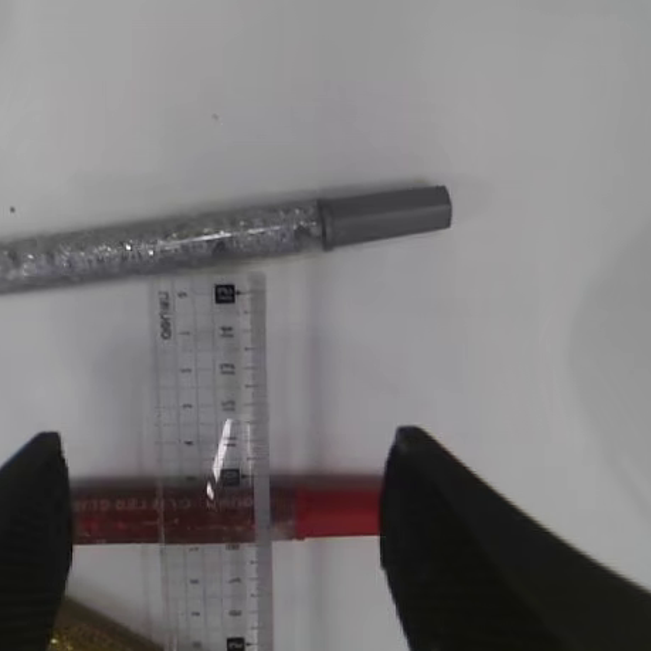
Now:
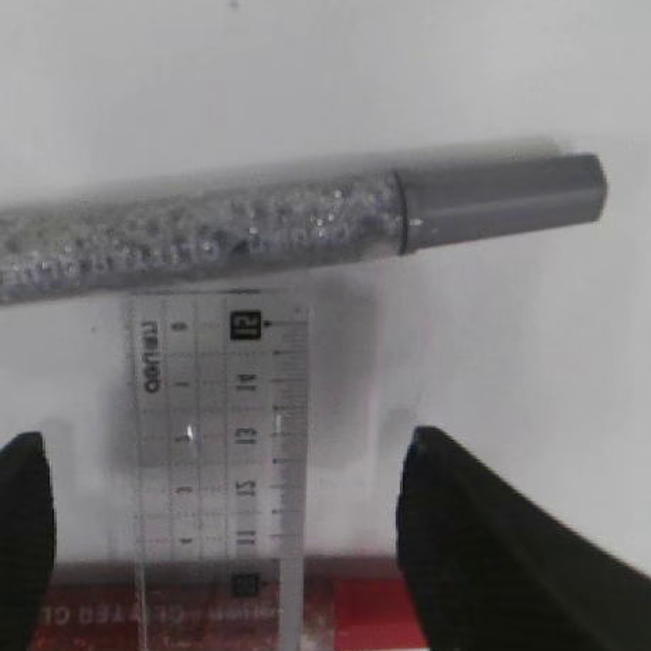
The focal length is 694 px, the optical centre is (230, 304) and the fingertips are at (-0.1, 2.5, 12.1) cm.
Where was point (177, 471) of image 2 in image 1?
[183, 392]
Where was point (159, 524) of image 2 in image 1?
[171, 429]
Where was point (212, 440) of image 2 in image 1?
[204, 371]
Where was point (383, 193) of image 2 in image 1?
[309, 211]
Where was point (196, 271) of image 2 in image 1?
[193, 260]
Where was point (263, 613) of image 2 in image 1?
[243, 501]
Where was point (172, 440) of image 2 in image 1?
[179, 371]
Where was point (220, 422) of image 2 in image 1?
[210, 358]
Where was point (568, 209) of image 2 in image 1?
[425, 218]
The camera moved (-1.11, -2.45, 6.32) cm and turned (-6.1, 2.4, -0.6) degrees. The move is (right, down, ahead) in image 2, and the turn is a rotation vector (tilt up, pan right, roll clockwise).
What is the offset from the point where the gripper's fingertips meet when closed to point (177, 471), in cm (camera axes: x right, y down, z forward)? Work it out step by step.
Match in image 1: (183, 392)
Lens distortion: small
With the camera's turn undone = (183, 392) rotated by (6.1, -2.4, 0.6) degrees = (154, 317)
Disparity in y = 317 - 471 = -154 px
Pixels from centre = 317 - 304 = 13 px
Depth = (focal length * move down - pixels from centre * move ahead) / disparity = (694 * (-2.45) - 13 * 6.32) / (-154) = (-1700.3 - 82.16) / (-154) = -1782.46 / (-154) = 11.6 cm
Right of the camera = (x - centre x) * depth / focal length = (177 - 230) * 11.6 / 694 = -0.9 cm
Down from the camera = (y - centre y) * depth / focal length = (471 - 304) * 11.6 / 694 = 2.8 cm
Offset = (right, down, depth) - fingertips = (-0.9, 2.8, 11.6) - (-0.1, 2.5, 12.1) = (-0.8, 0.3, -0.5) cm
Between the fingers? yes
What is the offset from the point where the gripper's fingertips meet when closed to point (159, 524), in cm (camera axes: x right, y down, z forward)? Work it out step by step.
Match in image 1: (171, 429)
Lens distortion: small
With the camera's turn undone = (171, 429) rotated by (6.1, -2.4, 0.6) degrees = (142, 353)
Disparity in y = 353 - 524 = -171 px
Pixels from centre = 353 - 304 = 49 px
Depth = (focal length * move down - pixels from centre * move ahead) / disparity = (694 * (-2.45) - 49 * 6.32) / (-171) = (-1700.3 - 309.68) / (-171) = -2009.98 / (-171) = 11.8 cm
Right of the camera = (x - centre x) * depth / focal length = (159 - 230) * 11.8 / 694 = -1.2 cm
Down from the camera = (y - centre y) * depth / focal length = (524 - 304) * 11.8 / 694 = 3.7 cm
Offset = (right, down, depth) - fingertips = (-1.2, 3.7, 11.8) - (-0.1, 2.5, 12.1) = (-1.1, 1.2, -0.3) cm
Between the fingers? yes
